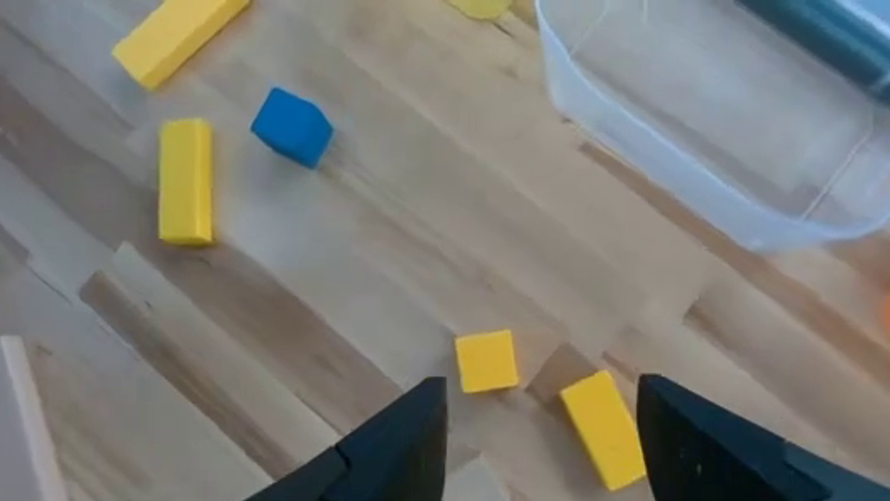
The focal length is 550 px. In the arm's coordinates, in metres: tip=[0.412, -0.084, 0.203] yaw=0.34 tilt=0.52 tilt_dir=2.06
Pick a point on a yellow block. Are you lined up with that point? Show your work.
Yellow block: at (593, 400)
Going straight down, the gripper lands at: (547, 392)
Gap right in the picture: about 0.025 m
Gap up in the picture: about -0.005 m
Picture right, in the arm's axes = (cos(yaw), sin(yaw)) = (cos(0.34), sin(0.34)) = (0.943, 0.333)
Picture up, in the arm's axes = (-sin(yaw), cos(yaw)) = (-0.333, 0.943)
Move = gap right * picture right + gap up * picture up = 0.025 * (0.943, 0.333) + (-0.005) * (-0.333, 0.943) = (0.025, 0.004) m
Target = tip + move = (0.412, -0.084) + (0.025, 0.004) = (0.437, -0.080) m
Length of the move = sqrt(0.025^2 + 0.004^2) = 0.025 m
Lined up (within 0.02 m)? 0.025 >= 0.02, so no
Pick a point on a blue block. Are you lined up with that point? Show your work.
Blue block: at (291, 126)
Going straight down, the gripper lands at: (547, 392)
Gap right in the picture: about -0.146 m
Gap up in the picture: about 0.150 m
Picture right, in the arm's axes = (cos(yaw), sin(yaw)) = (cos(0.34), sin(0.34)) = (0.943, 0.333)
Picture up, in the arm's axes = (-sin(yaw), cos(yaw)) = (-0.333, 0.943)
Move = gap right * picture right + gap up * picture up = -0.146 * (0.943, 0.333) + 0.150 * (-0.333, 0.943) = (-0.188, 0.093) m
Target = tip + move = (0.412, -0.084) + (-0.188, 0.093) = (0.224, 0.009) m
Length of the move = sqrt((-0.188)^2 + 0.093^2) = 0.210 m
Lined up (within 0.02 m)? 0.210 >= 0.02, so no
